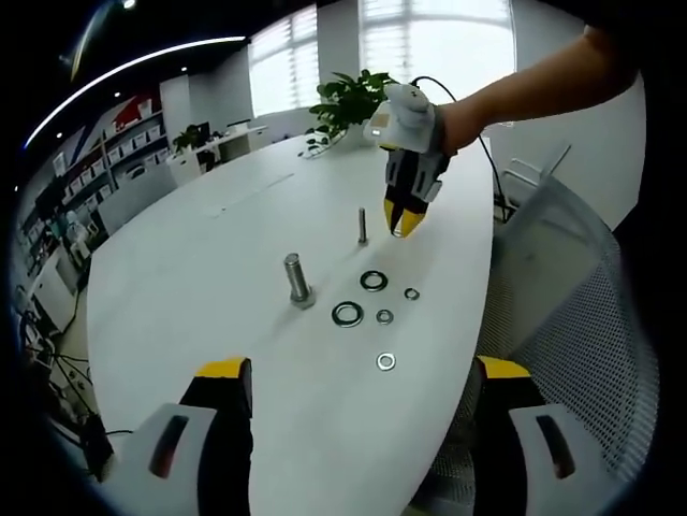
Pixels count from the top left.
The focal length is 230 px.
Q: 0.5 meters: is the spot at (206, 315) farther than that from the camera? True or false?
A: False
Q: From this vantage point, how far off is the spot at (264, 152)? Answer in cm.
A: Somewhere near 100.6 centimeters.
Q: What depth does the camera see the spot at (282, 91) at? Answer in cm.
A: It's about 269.7 centimeters away.
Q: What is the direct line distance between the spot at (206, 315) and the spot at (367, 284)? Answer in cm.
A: I'd say 22.5 centimeters.
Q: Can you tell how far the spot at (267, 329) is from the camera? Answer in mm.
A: 242 millimeters.
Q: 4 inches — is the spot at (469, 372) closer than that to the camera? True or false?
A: False
